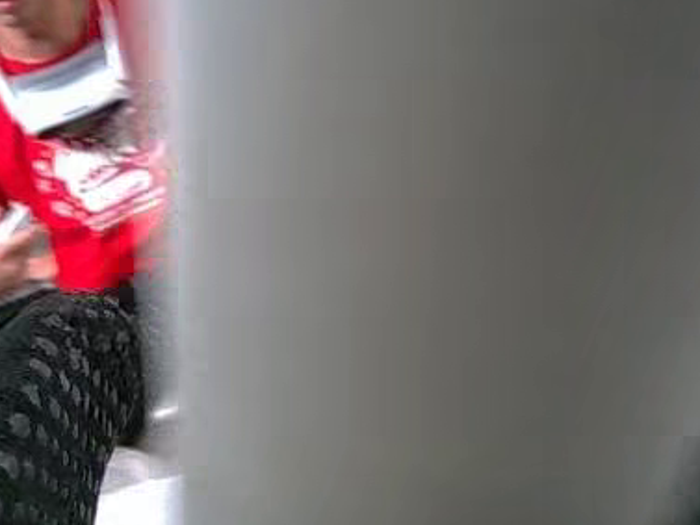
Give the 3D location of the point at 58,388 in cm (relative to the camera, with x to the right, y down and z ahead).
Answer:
(-2.9, 1.3, 7.2)

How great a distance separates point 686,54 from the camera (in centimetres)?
6.6

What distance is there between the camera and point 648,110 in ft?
0.219

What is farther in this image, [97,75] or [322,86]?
[97,75]

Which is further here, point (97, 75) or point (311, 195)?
point (97, 75)

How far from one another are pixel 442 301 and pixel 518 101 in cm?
1.9

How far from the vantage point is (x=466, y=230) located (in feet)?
0.225

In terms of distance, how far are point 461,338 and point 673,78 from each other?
29 mm

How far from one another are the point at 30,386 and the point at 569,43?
58mm

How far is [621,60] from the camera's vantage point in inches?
2.57

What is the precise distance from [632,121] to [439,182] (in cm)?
1.7

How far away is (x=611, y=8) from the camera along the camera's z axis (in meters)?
0.064

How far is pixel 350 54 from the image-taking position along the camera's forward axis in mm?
66

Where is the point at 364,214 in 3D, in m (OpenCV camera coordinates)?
(0.001, -0.004, 0.069)

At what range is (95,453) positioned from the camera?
7.6 centimetres

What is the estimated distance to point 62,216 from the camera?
3.167ft

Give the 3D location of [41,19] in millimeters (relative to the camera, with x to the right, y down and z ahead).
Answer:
(-375, -297, 881)

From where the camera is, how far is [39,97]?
0.929 meters

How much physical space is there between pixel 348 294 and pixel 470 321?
0.038ft
